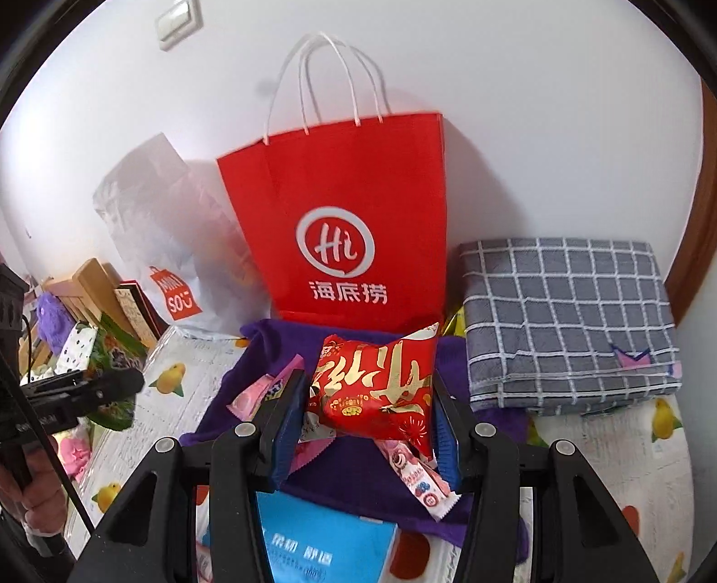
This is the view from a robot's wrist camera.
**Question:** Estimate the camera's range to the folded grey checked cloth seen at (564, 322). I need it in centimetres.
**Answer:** 26.7 cm

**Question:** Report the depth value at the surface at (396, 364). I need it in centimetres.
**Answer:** 10.1 cm

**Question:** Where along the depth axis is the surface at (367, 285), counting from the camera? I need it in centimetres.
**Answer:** 31.2 cm

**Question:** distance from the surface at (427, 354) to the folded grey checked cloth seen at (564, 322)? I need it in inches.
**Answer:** 10.8 in

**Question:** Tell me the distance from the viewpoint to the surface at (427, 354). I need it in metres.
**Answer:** 0.103 m

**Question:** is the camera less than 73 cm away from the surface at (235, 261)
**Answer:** Yes

